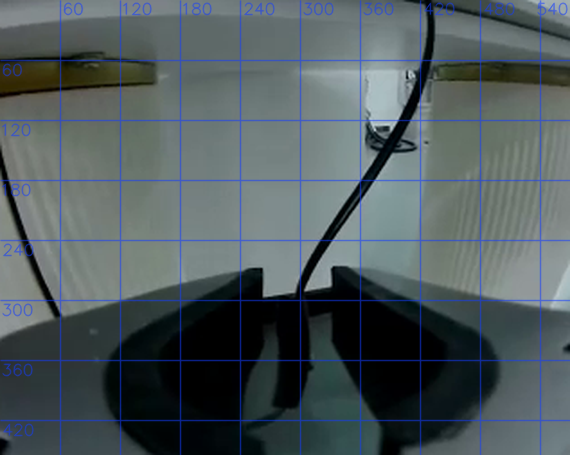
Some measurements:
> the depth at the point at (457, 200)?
~14.0 inches
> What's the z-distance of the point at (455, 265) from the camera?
~15.4 inches
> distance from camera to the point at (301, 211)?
~28.9 inches
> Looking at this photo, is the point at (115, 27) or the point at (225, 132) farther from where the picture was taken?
the point at (225, 132)
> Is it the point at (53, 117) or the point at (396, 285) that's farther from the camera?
the point at (53, 117)
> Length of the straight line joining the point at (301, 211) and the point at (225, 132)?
~11.3 inches
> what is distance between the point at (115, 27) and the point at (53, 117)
~4.2 inches
